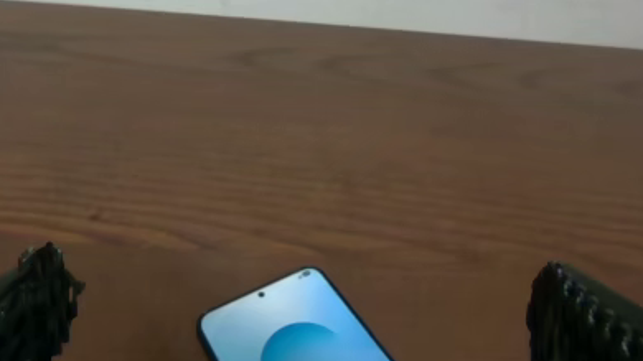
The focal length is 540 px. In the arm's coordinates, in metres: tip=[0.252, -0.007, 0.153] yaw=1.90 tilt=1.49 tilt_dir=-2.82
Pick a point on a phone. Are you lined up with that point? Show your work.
Phone: at (290, 343)
Going straight down, the gripper lands: below the picture
Gap right in the picture: about 0.010 m
Gap up in the picture: about 0.098 m
Picture right, in the arm's axes = (cos(yaw), sin(yaw)) = (cos(1.90), sin(1.90)) = (-0.323, 0.946)
Picture up, in the arm's axes = (-sin(yaw), cos(yaw)) = (-0.946, -0.323)
Move = gap right * picture right + gap up * picture up = 0.010 * (-0.323, 0.946) + 0.098 * (-0.946, -0.323) = (-0.096, -0.022) m
Goal = tip + move = (0.252, -0.007) + (-0.096, -0.022) = (0.156, -0.029) m
Distance to move = sqrt((-0.096)^2 + (-0.022)^2) = 0.098 m
Lined up (within 0.02 m)? 0.098 >= 0.02, so no
